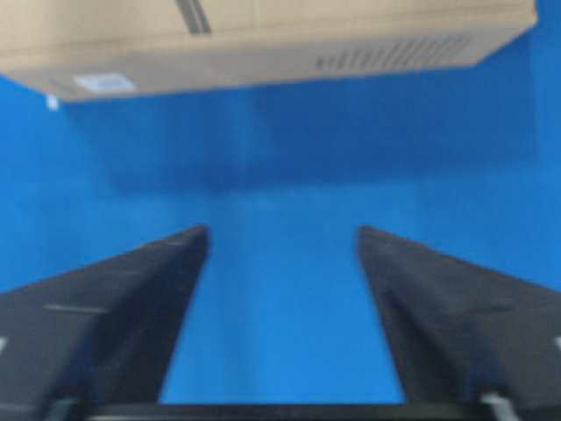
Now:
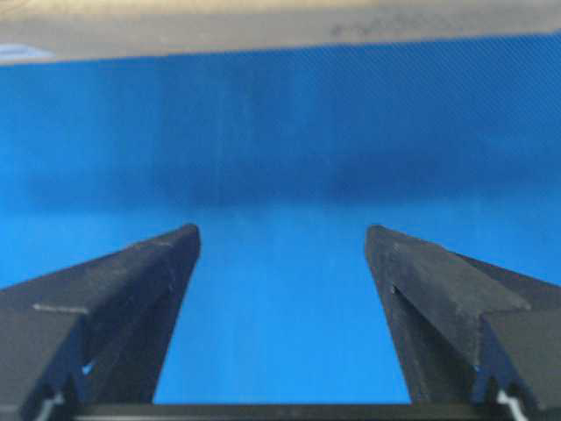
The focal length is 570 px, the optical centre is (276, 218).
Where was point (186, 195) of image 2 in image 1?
[220, 181]
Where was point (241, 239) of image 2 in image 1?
[260, 212]
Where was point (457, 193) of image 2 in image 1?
[415, 173]
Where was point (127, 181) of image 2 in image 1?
[179, 173]
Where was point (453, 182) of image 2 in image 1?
[412, 166]
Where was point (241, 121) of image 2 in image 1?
[258, 128]
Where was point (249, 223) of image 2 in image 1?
[266, 200]
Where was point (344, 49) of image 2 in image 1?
[328, 76]
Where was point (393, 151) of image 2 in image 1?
[367, 145]
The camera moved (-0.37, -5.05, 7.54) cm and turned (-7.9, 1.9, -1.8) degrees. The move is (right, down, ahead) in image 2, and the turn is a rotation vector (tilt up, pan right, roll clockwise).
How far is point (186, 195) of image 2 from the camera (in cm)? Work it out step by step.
In image 1: (220, 181)
Lens distortion: small
With the camera's turn undone = (220, 181) rotated by (7.9, -1.9, 1.8) degrees = (202, 98)
Shift in y = 98 − 195 = -97 px
Pixels from centre = 98 − 218 = -120 px
Depth = (focal length × move down − pixels from centre × move ahead) / shift = (570 × (-5.05) − (-120) × 7.54) / (-97) = (-2878.5 − (-904.8)) / (-97) = -1973.7 / (-97) = 20.3 cm
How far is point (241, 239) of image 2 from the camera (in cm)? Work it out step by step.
In image 1: (260, 212)
Lens distortion: small
With the camera's turn undone = (260, 212) rotated by (7.9, -1.9, 1.8) degrees = (242, 132)
Shift in y = 132 − 239 = -107 px
Pixels from centre = 132 − 218 = -86 px
Depth = (focal length × move down − pixels from centre × move ahead) / shift = (570 × (-5.05) − (-86) × 7.54) / (-107) = (-2878.5 − (-648.44)) / (-107) = -2230.06 / (-107) = 20.8 cm
